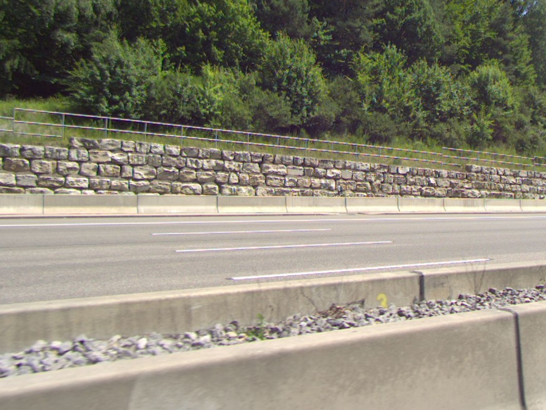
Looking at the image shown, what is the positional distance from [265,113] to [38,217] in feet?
59.5

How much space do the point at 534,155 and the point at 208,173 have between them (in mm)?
31933

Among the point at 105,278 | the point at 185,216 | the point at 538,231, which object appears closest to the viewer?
the point at 105,278

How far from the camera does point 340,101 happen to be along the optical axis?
3766 cm

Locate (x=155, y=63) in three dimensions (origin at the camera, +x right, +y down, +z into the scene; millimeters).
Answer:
(-6965, -8145, 31363)

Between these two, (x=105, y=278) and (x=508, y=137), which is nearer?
(x=105, y=278)

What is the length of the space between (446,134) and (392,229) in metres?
28.2

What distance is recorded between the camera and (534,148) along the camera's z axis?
44.7 m

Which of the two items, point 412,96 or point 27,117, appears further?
point 412,96

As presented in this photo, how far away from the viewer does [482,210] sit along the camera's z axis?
1151 inches

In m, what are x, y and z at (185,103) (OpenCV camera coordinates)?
(-5.06, -5.72, 30.75)

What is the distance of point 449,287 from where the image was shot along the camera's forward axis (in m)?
4.21

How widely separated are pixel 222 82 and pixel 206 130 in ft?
13.3

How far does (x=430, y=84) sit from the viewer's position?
42.3m

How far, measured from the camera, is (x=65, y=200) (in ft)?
69.4

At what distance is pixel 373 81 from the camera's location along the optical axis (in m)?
42.0

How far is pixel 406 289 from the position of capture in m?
4.00

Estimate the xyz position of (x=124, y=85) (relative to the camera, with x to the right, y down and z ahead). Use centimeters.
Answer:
(-820, -643, 2937)

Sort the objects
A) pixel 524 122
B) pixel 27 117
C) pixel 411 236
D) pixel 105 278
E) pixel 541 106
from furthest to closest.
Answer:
pixel 541 106
pixel 524 122
pixel 27 117
pixel 411 236
pixel 105 278

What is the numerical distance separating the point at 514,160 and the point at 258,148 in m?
24.9

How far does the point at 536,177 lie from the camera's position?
4028cm

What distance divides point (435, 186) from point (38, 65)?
28.2 meters

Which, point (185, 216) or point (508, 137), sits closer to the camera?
point (185, 216)
